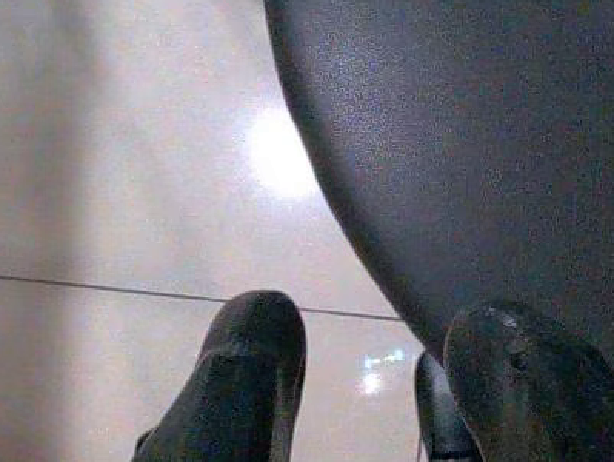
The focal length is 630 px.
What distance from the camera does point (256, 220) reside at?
0.684 metres

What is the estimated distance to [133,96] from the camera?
0.724 metres

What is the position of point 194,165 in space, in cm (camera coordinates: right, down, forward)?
(-12.4, -7.2, 70.4)

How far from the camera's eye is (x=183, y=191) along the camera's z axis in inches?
27.73

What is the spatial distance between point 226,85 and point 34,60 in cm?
23.8

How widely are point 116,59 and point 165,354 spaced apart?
34.0 cm

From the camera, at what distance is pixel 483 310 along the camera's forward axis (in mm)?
94

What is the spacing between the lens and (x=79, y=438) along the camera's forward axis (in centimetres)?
70.7

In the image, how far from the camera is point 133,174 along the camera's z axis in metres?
0.720

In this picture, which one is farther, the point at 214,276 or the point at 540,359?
the point at 214,276

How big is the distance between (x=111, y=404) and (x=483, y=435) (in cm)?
68.1

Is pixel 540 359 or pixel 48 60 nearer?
pixel 540 359

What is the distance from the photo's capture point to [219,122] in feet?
2.300

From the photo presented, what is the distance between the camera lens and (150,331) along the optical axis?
0.699 m

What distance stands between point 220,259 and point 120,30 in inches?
11.31

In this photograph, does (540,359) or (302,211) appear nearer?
(540,359)

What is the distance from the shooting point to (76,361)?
0.716m

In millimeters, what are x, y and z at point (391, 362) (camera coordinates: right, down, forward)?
(88, 137, 640)

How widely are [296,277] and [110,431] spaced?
278 millimetres

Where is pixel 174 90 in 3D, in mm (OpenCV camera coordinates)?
(-147, -156, 714)

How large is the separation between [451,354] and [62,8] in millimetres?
764
